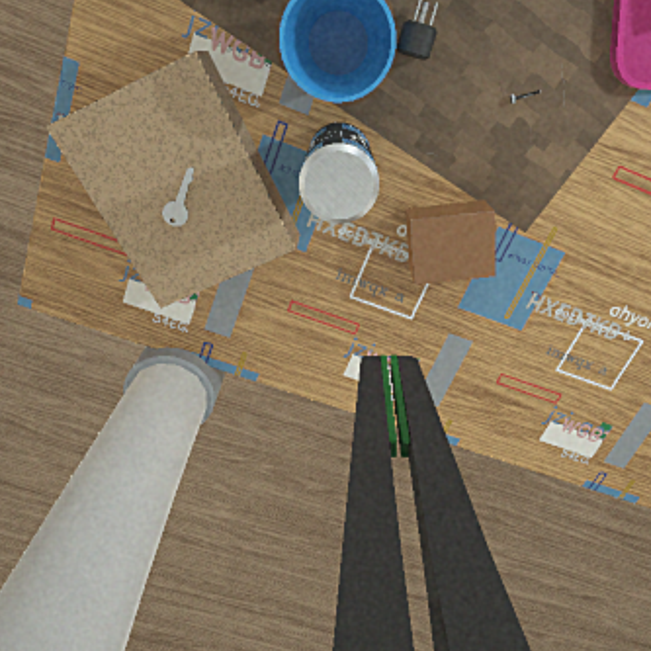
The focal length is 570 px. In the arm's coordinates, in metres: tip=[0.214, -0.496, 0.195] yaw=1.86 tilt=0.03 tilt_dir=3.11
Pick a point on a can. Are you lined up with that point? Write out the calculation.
Can: pixel (339, 174)
Going straight down, the gripper lands at: (358, 169)
Gap right in the picture ≈ -0.013 m
Gap up in the picture ≈ -0.004 m
Picture right, in the arm's axes = (cos(yaw), sin(yaw)) = (cos(1.86), sin(1.86)) = (-0.285, 0.958)
Picture up, in the arm's axes = (-sin(yaw), cos(yaw)) = (-0.958, -0.285)
Move = gap right × picture right + gap up × picture up = -0.013 × (-0.285, 0.958) + (-0.004) × (-0.958, -0.285) = (0.008, -0.011) m
New position = tip + move = (0.214, -0.496) + (0.008, -0.011) = (0.222, -0.507) m
Distance to move = √(0.008² + (-0.011)²) = 0.014 m
Lined up (within 0.02 m)? 0.014 < 0.02, so yes
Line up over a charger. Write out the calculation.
Charger: pixel (417, 34)
Going straight down, the gripper lands at: (358, 169)
Gap right in the picture ≈ 0.047 m
Gap up in the picture ≈ 0.083 m
Picture right, in the arm's axes = (cos(yaw), sin(yaw)) = (cos(1.86), sin(1.86)) = (-0.285, 0.958)
Picture up, in the arm's axes = (-sin(yaw), cos(yaw)) = (-0.958, -0.285)
Move = gap right × picture right + gap up × picture up = 0.047 × (-0.285, 0.958) + 0.083 × (-0.958, -0.285) = (-0.093, 0.021) m
New position = tip + move = (0.214, -0.496) + (-0.093, 0.021) = (0.121, -0.475) m
Distance to move = √((-0.093)² + 0.021²) = 0.095 m
Lined up already (within 0.02 m)? 0.095 ≥ 0.02, so no
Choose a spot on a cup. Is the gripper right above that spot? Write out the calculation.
Cup: pixel (337, 38)
Going straight down, the gripper lands at: (358, 169)
Gap right in the picture ≈ -0.015 m
Gap up in the picture ≈ 0.081 m
Picture right, in the arm's axes = (cos(yaw), sin(yaw)) = (cos(1.86), sin(1.86)) = (-0.285, 0.958)
Picture up, in the arm's axes = (-sin(yaw), cos(yaw)) = (-0.958, -0.285)
Move = gap right × picture right + gap up × picture up = -0.015 × (-0.285, 0.958) + 0.081 × (-0.958, -0.285) = (-0.073, -0.037) m
New position = tip + move = (0.214, -0.496) + (-0.073, -0.037) = (0.141, -0.533) m
Distance to move = √((-0.073)² + (-0.037)²) = 0.082 m
Lined up (within 0.02 m)? 0.082 ≥ 0.02, so no
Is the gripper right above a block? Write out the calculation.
Block: pixel (450, 241)
Going straight down, the gripper lands at: (358, 169)
Gap right in the picture ≈ 0.082 m
Gap up in the picture ≈ -0.079 m
Picture right, in the arm's axes = (cos(yaw), sin(yaw)) = (cos(1.86), sin(1.86)) = (-0.285, 0.958)
Picture up, in the arm's axes = (-sin(yaw), cos(yaw)) = (-0.958, -0.285)
Move = gap right × picture right + gap up × picture up = 0.082 × (-0.285, 0.958) + (-0.079) × (-0.958, -0.285) = (0.052, 0.101) m
New position = tip + move = (0.214, -0.496) + (0.052, 0.101) = (0.266, -0.395) m
Distance to move = √(0.052² + 0.101²) = 0.114 m
Lined up (within 0.02 m)? 0.114 ≥ 0.02, so no
